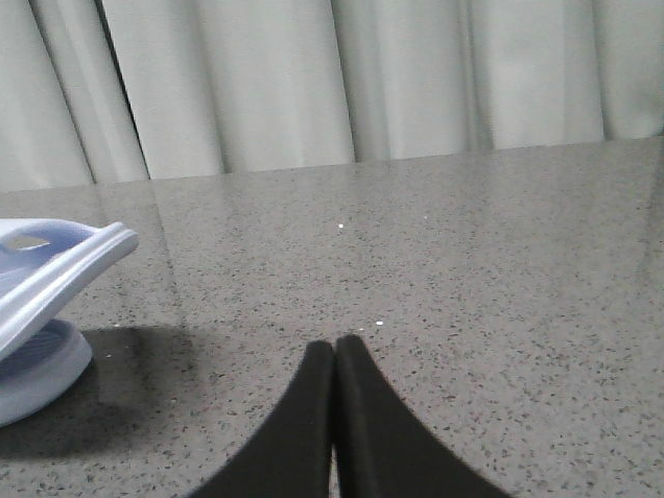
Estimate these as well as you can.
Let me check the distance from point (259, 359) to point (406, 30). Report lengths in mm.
439
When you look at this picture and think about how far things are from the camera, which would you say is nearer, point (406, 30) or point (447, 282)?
point (447, 282)
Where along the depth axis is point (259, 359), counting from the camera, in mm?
281
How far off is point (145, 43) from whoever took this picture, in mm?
592
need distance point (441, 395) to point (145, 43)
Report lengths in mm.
538
